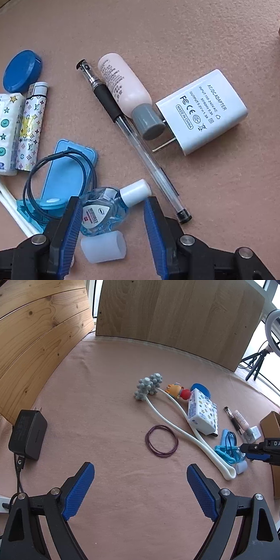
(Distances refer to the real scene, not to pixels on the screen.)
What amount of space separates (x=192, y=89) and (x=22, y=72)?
15.9 cm

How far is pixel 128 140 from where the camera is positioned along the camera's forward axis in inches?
5.33

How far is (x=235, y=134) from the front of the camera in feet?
0.403

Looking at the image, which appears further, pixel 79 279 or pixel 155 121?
pixel 79 279

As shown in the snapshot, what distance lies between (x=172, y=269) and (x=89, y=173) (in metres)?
0.091

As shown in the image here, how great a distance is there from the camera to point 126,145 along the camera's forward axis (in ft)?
0.457

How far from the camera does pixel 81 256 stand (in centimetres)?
13.2

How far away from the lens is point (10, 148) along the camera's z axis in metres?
0.141

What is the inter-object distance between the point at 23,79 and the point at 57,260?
0.550 feet

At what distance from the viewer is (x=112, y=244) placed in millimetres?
117

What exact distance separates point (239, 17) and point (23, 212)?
250 millimetres

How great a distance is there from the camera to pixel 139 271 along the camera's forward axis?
12.1 centimetres

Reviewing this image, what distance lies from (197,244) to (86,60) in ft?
0.527

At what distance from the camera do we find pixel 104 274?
0.412 feet

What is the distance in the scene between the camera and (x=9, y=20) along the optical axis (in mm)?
219

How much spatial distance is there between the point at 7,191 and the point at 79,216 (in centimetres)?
10.4

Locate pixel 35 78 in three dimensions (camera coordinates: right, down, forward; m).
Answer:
(-0.100, -0.063, 0.169)

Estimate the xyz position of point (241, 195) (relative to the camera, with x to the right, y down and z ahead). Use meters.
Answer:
(0.068, 0.035, 0.115)

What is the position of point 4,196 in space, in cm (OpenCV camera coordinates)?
(-12.5, 5.3, 14.8)

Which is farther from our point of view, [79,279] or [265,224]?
[79,279]

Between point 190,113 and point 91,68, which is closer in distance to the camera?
point 190,113
